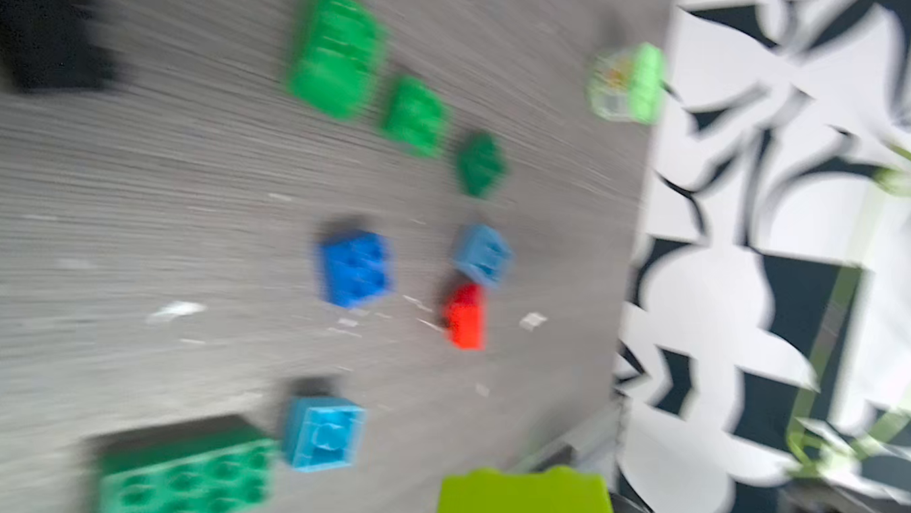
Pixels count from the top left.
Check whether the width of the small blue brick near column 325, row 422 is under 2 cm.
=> No
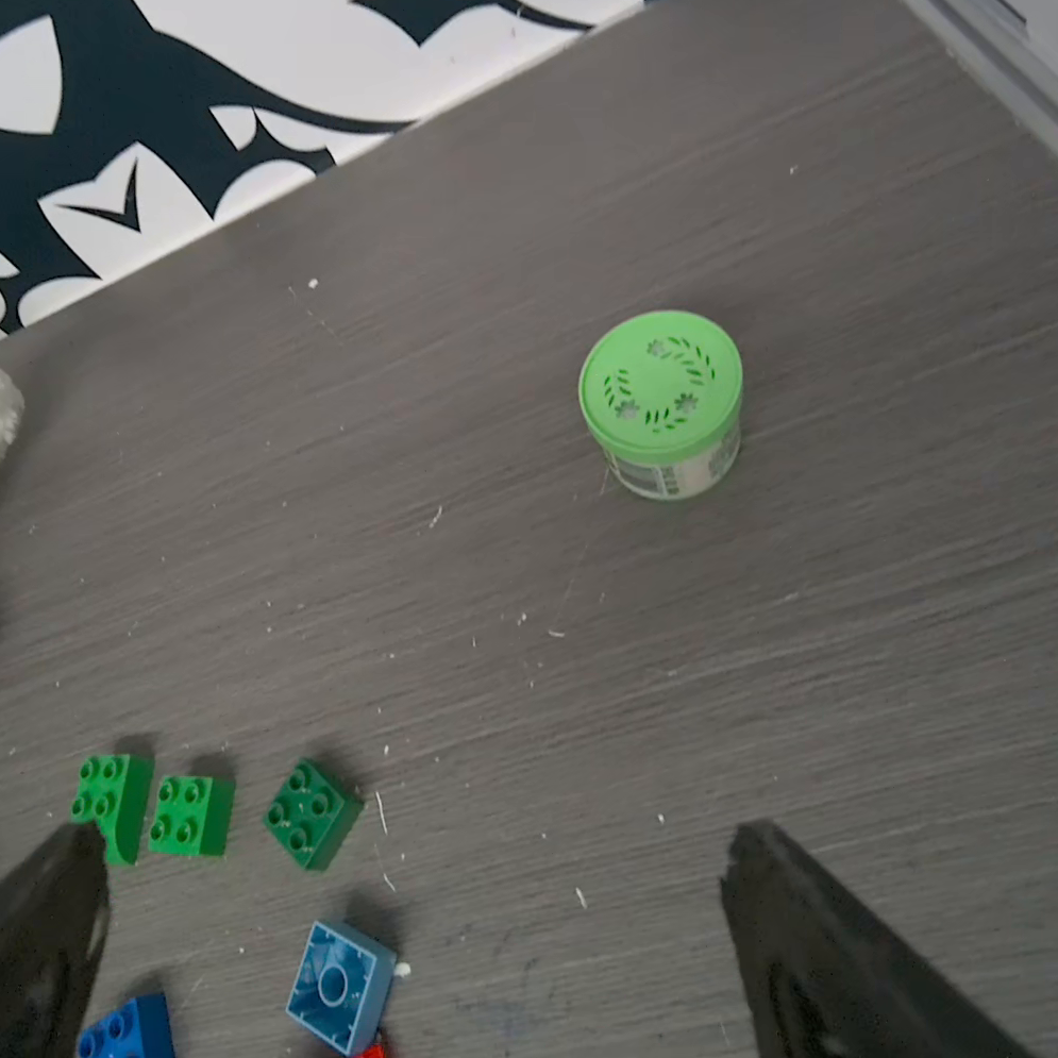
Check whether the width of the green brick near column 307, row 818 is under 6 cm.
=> Yes
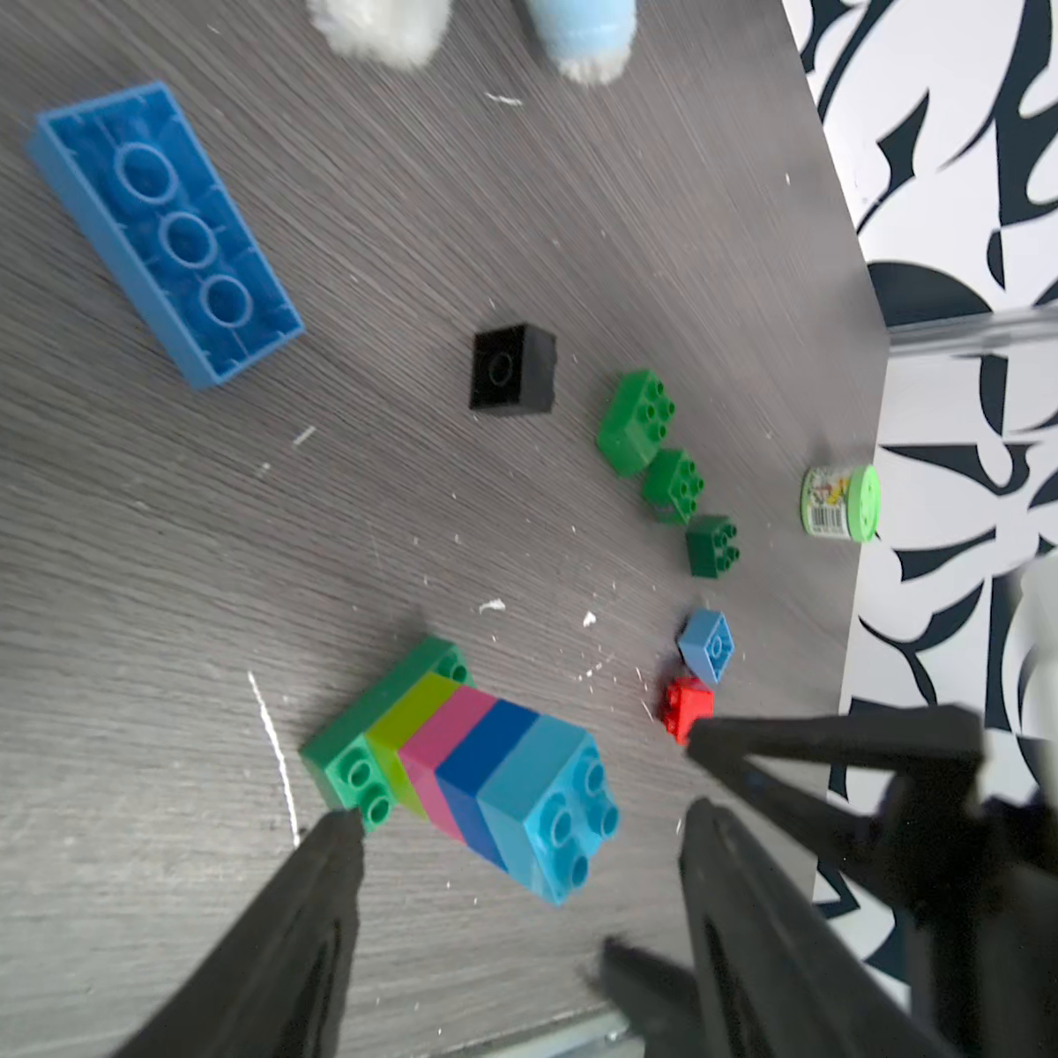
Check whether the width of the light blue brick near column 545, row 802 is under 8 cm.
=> Yes
